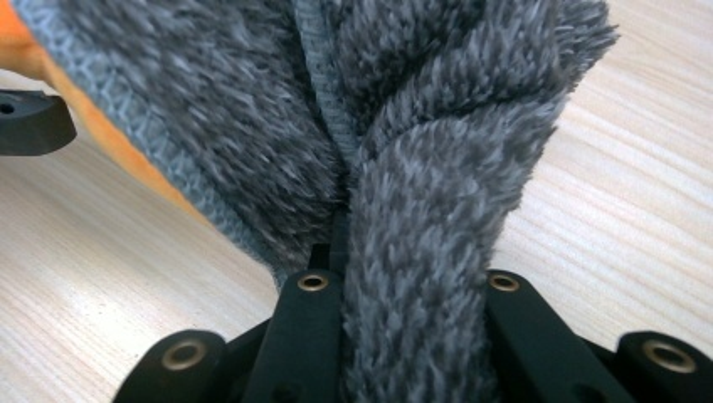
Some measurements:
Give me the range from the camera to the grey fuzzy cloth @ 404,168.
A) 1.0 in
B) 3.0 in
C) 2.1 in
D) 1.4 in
B)
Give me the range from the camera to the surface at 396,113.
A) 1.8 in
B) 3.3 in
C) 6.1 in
B)
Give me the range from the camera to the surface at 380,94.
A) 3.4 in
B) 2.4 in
A)
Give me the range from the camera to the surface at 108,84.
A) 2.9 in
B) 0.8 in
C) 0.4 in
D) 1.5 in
A)
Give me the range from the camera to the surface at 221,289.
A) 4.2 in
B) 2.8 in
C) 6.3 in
C)
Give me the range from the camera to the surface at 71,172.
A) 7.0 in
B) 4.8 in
A)
